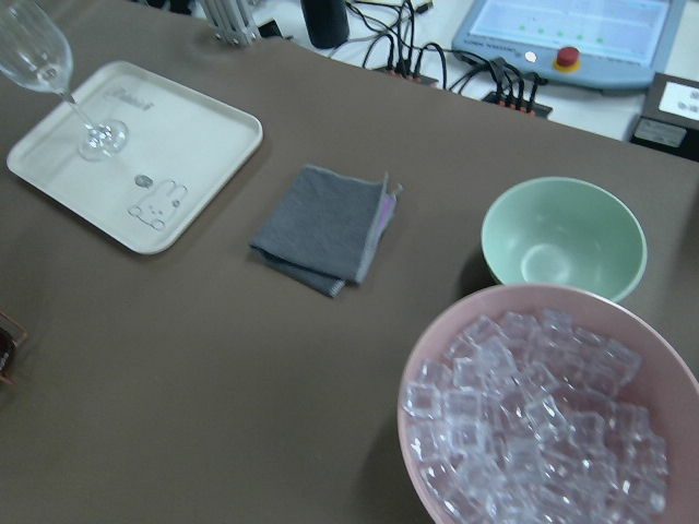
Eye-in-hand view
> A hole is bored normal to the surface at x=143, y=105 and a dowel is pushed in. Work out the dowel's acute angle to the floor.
89°.
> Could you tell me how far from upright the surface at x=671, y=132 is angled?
14°.
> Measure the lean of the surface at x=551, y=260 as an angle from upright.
87°.
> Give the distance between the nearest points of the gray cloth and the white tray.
79mm.
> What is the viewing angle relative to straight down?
30°.
